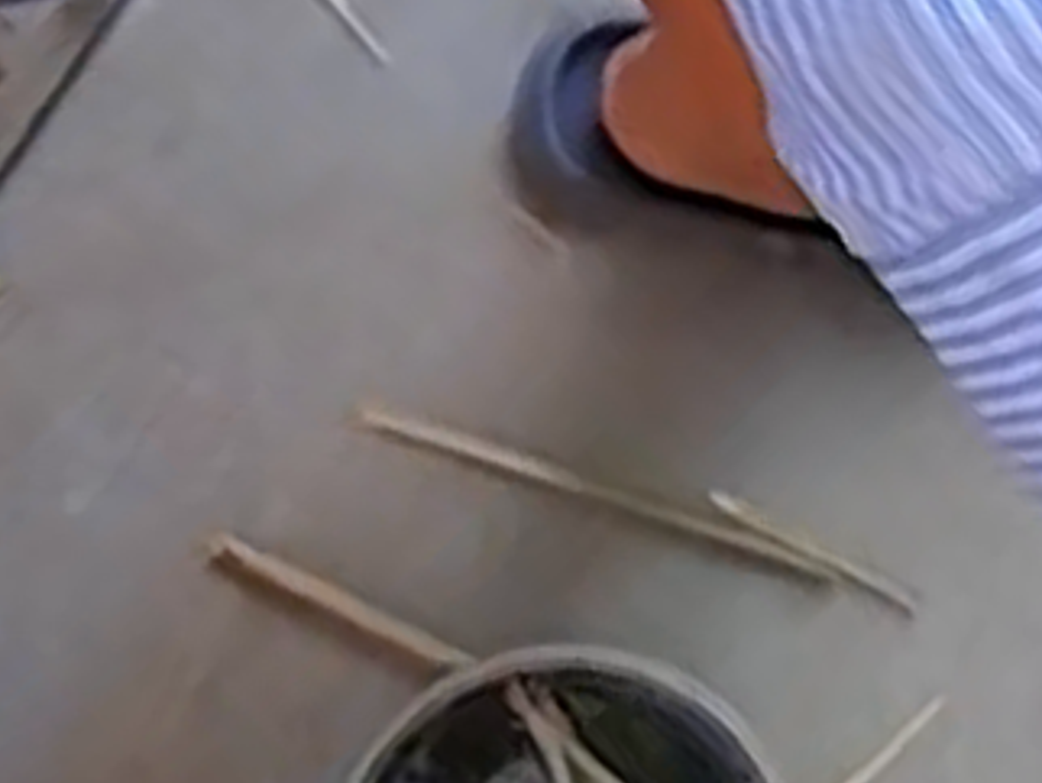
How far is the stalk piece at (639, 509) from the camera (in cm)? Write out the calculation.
Endpoints: (364, 410), (914, 605)
Actual size ≈ 22.2 cm
Apparent size = √((914 - 364)² + (605 - 410)²) = 584 px
Focal length ≈ 2200 px
Distance from the camera = focal length × actual size / apparent size = 2200 × 22.2 / 584 = 83.6 cm
